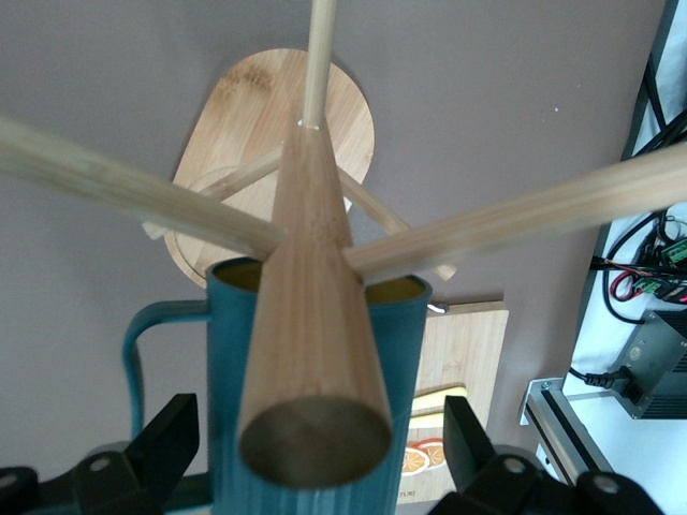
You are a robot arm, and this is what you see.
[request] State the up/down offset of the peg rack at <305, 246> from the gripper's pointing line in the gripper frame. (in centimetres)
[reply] 7.2cm up
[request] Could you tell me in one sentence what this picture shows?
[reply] A wooden stand with pegs rises toward the camera in front of a teal mug, with wooden boards on a grey surface behind and wiring and electronics off to the right.
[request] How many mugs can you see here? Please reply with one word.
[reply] One
